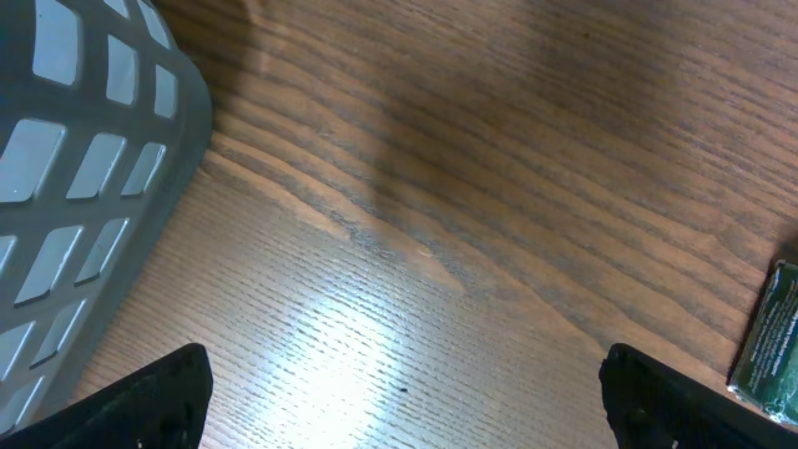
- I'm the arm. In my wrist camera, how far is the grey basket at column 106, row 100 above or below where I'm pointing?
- up 0.053 m
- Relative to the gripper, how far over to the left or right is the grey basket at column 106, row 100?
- left 0.087 m
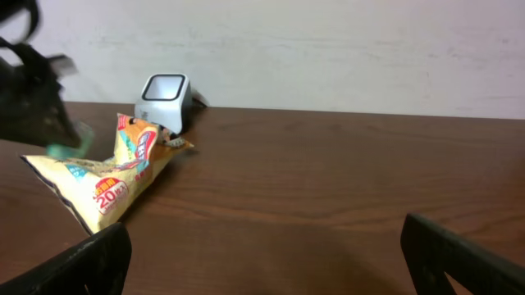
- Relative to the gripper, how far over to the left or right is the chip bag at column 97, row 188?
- left 0.181 m
